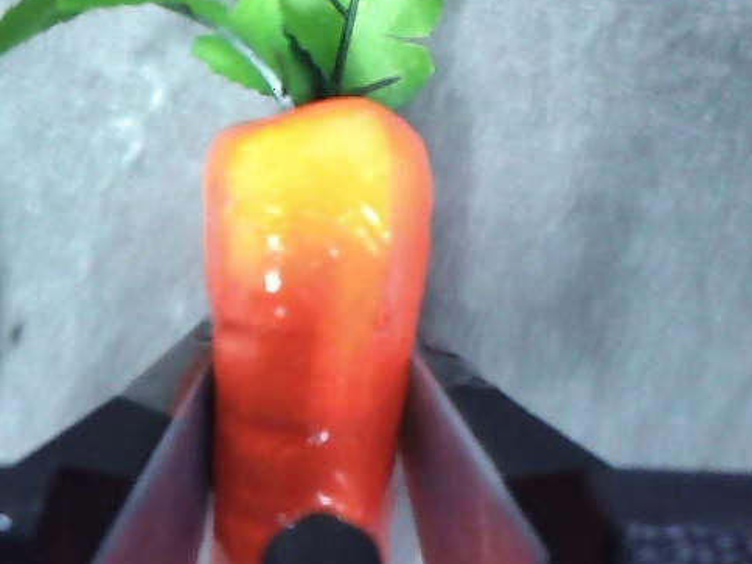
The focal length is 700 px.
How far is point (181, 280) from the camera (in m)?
0.143
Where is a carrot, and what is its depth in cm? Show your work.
Location: (317, 188)
Edges: (318, 103), (318, 510)
Size in the image = 510 - 103 = 407 px
Actual size ~ 5.8 cm
Distance from the camera = focal length * actual size / size in the image = 700 * 5.8 / 407 = 10.0 cm
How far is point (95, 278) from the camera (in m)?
0.144
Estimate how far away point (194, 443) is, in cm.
9.4
